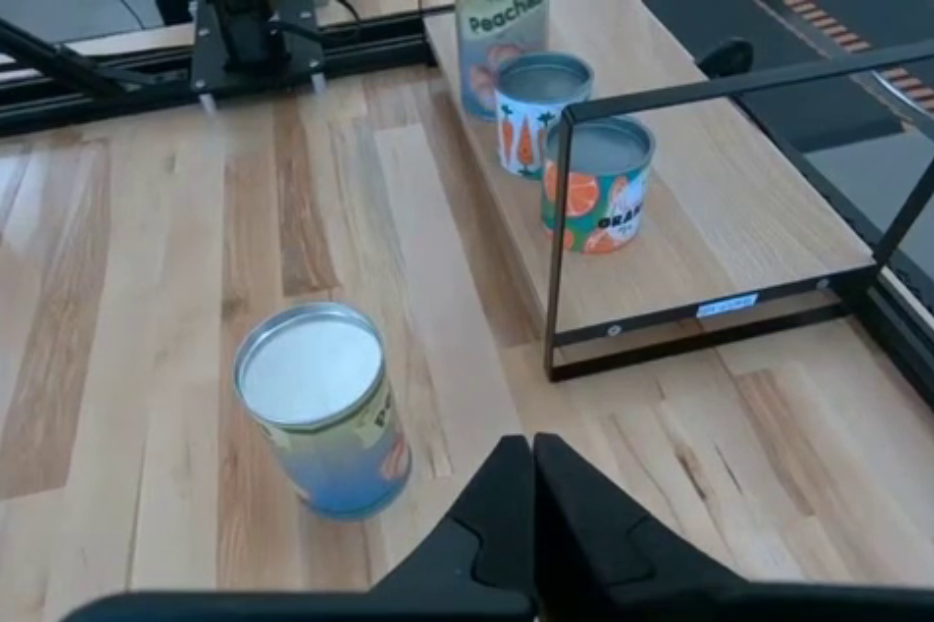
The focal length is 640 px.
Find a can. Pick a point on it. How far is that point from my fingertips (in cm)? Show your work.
Where the fingertips would meet: at (523, 466), depth ≈ 10.9 cm
Can: at (311, 371), depth ≈ 28.5 cm
Ahead = object depth - fingertip depth = 28.5 - 10.9 = 17.6 cm
Right of the fingertips ≈ -7.8 cm
Down from the fingertips ≈ -1.2 cm
Total distance = √(ahead² + right² + down²) = √(17.6² + (-7.8)² + (-1.2)²) = 19.3 cm
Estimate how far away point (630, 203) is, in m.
0.366
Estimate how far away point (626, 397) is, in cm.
37.7
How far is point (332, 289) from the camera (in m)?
0.448
